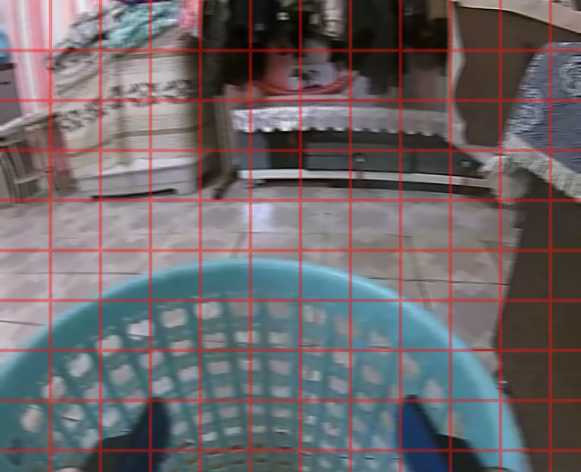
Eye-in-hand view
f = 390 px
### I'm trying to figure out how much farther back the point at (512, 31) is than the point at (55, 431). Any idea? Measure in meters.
About 1.03 m

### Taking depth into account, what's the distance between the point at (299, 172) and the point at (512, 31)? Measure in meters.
About 1.18 m

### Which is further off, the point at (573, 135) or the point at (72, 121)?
The point at (72, 121)

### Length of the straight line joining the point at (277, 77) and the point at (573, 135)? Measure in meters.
About 1.81 m

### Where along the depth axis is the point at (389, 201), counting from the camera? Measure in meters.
About 1.70 m

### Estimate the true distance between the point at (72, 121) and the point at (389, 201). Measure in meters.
About 1.63 m

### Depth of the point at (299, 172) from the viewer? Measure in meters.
About 1.85 m

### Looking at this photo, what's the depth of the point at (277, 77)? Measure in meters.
About 2.01 m

